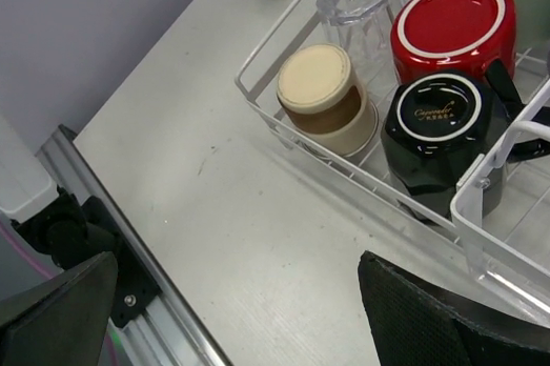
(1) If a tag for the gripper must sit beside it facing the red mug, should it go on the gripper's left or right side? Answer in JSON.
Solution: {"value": "right"}
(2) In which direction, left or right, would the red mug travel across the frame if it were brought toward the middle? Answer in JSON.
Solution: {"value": "left"}
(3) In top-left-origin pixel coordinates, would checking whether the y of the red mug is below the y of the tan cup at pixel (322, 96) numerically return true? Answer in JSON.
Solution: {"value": "yes"}
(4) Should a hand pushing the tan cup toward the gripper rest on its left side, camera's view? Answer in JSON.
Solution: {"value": "no"}
